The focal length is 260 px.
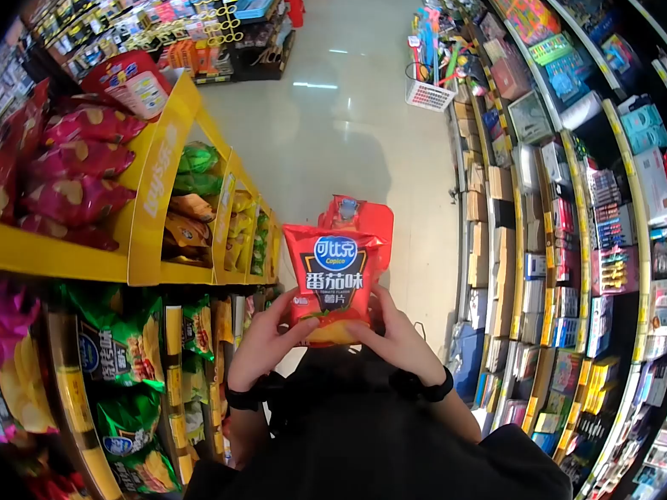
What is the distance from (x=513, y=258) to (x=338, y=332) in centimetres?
126.7

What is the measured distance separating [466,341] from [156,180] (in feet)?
5.29

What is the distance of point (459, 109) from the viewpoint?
1.62 m

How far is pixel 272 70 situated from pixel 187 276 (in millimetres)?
1843

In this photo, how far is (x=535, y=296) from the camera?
3.092ft

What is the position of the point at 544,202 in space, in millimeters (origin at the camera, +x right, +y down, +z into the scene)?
(928, -205, 861)

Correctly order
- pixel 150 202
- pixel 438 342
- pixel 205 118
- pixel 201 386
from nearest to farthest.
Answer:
pixel 150 202 → pixel 205 118 → pixel 201 386 → pixel 438 342

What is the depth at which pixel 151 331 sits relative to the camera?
1.020 ft

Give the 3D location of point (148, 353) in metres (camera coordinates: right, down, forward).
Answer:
(-0.277, 0.155, 0.294)

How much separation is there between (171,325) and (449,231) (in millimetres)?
1677

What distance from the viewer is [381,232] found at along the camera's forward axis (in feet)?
3.53

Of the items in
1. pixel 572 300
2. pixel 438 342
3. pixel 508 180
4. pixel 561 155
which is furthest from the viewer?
pixel 438 342

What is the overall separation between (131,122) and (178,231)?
0.24 meters

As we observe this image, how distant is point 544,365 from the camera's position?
29.22 inches

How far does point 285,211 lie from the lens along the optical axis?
64.75 inches

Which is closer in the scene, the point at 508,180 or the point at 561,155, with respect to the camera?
the point at 561,155

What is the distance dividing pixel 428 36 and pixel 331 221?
1678mm

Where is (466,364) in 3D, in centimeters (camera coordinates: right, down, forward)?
(80.1, 70.4, 132.7)

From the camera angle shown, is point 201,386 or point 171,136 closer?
point 171,136

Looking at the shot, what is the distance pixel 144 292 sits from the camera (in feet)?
1.46

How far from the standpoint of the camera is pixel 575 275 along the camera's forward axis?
0.77m

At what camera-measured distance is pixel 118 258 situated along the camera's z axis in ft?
1.07

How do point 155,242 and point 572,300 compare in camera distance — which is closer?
point 155,242
